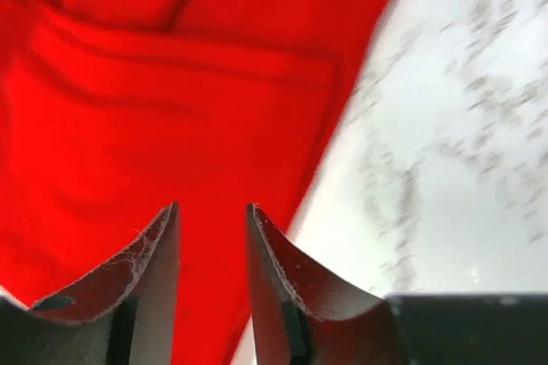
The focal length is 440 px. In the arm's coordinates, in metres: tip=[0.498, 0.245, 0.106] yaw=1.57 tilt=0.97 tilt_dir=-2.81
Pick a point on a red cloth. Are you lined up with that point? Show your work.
Red cloth: pixel (175, 36)
Going straight down, the gripper lands at: (284, 200)
Gap right in the image: about -0.058 m
Gap up in the image: about 0.089 m
Image right, in the arm's axes = (cos(yaw), sin(yaw)) = (cos(1.57), sin(1.57)) = (0.001, 1.000)
Image up, in the arm's axes = (-sin(yaw), cos(yaw)) = (-1.000, 0.001)
Move = gap right * image right + gap up * image up = -0.058 * (0.001, 1.000) + 0.089 * (-1.000, 0.001) = (-0.089, -0.058) m
Goal = tip + move = (0.498, 0.245) + (-0.089, -0.058) = (0.409, 0.187) m
Distance to move = sqrt((-0.089)^2 + (-0.058)^2) = 0.106 m
Lined up (within 0.02 m)? 0.106 >= 0.02, so no
